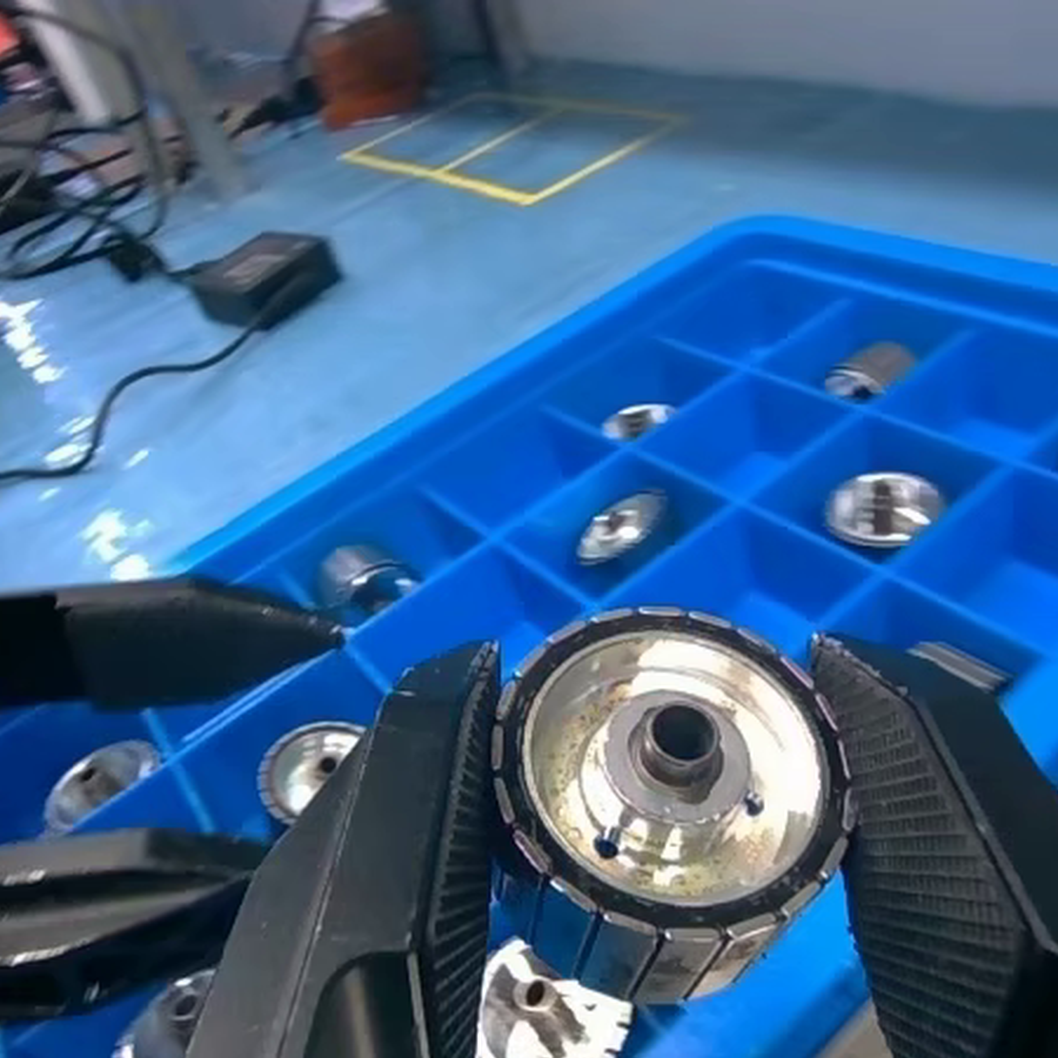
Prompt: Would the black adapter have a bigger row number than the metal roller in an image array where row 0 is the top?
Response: No.

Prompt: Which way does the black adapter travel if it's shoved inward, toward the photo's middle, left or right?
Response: Right.

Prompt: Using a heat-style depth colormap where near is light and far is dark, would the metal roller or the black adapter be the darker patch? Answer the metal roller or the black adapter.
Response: The black adapter.

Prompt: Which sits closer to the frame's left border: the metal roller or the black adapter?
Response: The black adapter.

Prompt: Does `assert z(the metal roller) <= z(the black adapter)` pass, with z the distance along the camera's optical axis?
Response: Yes.

